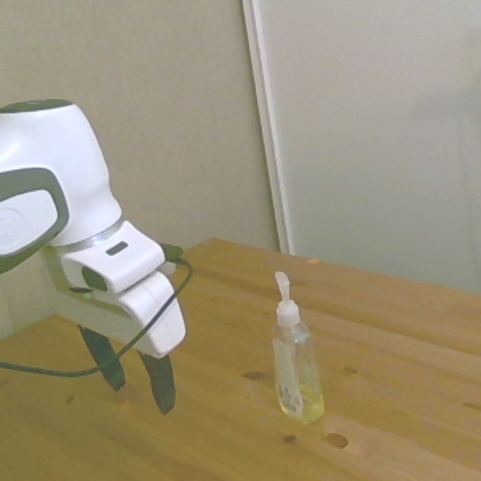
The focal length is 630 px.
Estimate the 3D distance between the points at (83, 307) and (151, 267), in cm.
12.4
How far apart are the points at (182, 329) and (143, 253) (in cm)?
8.7
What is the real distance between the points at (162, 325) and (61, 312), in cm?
17.8
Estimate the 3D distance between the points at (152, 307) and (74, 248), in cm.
9.3
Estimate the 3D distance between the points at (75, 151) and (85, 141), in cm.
1.4
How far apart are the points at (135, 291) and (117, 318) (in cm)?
6.0
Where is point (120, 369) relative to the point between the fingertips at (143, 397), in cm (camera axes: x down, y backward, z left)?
-2.4, -2.2, 3.2
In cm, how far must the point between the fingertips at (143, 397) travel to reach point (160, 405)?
5.3
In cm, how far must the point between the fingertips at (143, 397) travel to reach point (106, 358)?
6.0
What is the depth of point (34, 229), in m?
0.54
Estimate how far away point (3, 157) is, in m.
0.54
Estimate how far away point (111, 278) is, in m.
0.58
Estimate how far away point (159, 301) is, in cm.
60.2
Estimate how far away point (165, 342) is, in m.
0.61
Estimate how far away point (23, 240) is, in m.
0.53
